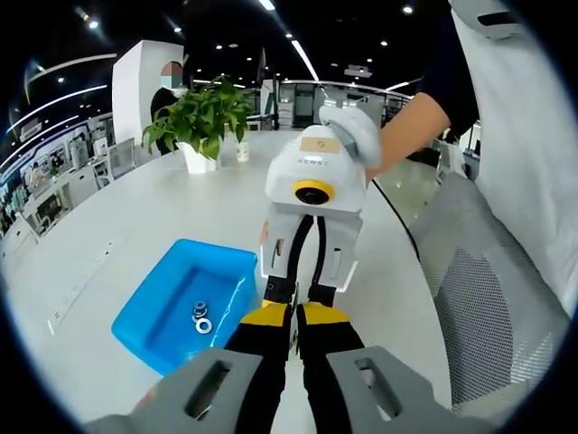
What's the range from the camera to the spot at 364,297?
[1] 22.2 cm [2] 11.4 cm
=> [1] 22.2 cm
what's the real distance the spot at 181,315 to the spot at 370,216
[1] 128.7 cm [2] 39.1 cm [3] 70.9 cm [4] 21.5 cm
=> [2] 39.1 cm
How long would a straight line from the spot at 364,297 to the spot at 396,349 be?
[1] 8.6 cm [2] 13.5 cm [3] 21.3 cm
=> [1] 8.6 cm
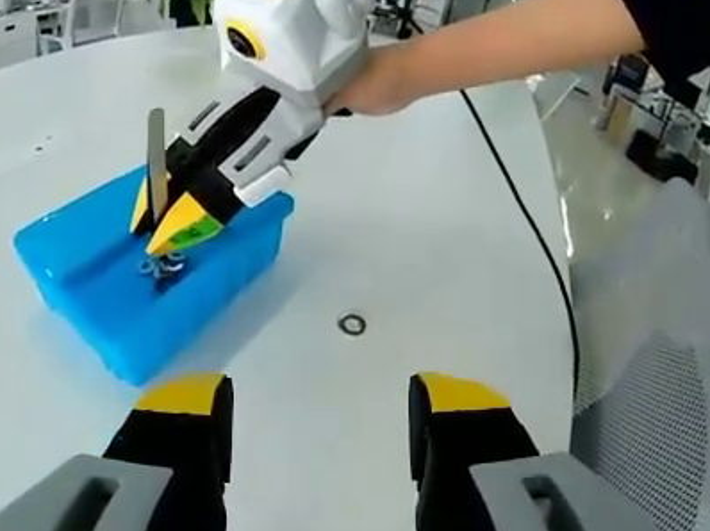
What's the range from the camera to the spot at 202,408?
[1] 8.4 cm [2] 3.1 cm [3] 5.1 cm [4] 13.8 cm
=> [1] 8.4 cm
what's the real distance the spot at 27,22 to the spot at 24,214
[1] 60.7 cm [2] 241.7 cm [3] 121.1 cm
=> [2] 241.7 cm
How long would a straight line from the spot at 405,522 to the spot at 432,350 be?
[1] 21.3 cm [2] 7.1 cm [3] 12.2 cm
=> [3] 12.2 cm
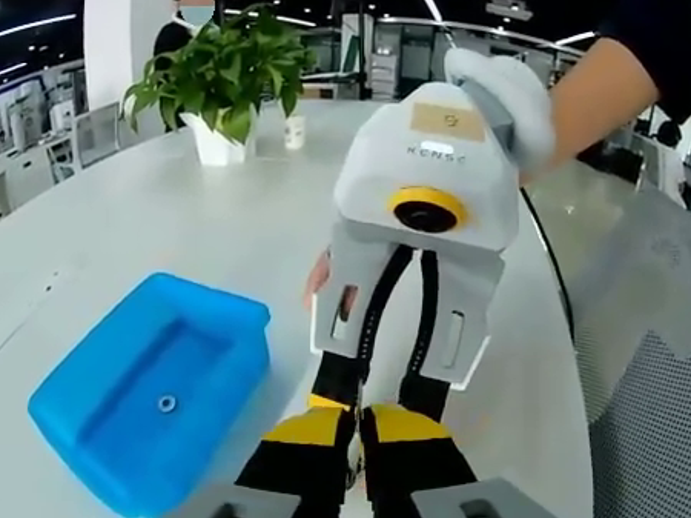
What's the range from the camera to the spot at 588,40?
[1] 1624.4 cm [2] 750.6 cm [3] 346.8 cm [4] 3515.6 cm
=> [3] 346.8 cm
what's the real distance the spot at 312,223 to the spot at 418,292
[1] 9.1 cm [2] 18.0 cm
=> [2] 18.0 cm
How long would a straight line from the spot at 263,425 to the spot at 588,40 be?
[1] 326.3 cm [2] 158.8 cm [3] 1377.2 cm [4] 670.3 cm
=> [4] 670.3 cm
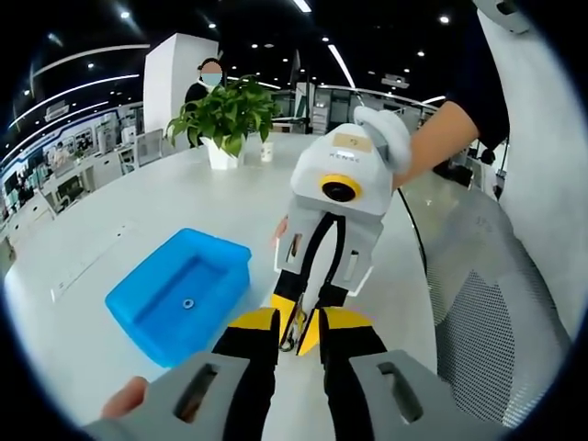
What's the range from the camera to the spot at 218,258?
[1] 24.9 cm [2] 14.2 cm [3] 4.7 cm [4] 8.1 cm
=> [1] 24.9 cm
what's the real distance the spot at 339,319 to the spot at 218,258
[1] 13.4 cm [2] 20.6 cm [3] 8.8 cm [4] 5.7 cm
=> [2] 20.6 cm
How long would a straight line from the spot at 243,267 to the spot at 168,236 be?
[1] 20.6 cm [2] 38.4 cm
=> [1] 20.6 cm
